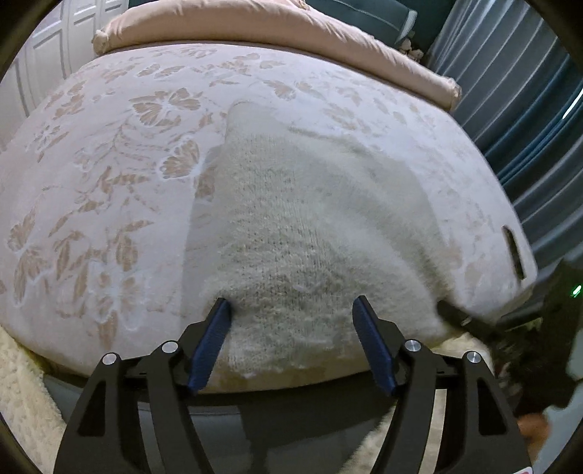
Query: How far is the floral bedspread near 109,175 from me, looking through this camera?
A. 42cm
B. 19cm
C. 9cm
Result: B. 19cm
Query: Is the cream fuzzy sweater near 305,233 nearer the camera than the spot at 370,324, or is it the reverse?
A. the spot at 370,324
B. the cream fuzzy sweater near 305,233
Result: A. the spot at 370,324
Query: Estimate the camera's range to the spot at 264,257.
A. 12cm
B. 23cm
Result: A. 12cm
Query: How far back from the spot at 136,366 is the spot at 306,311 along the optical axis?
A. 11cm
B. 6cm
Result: B. 6cm
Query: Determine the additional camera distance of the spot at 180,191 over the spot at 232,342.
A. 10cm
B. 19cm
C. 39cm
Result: A. 10cm
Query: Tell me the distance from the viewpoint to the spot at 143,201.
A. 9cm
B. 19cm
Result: B. 19cm
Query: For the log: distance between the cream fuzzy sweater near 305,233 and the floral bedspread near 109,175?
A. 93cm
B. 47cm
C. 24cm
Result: C. 24cm
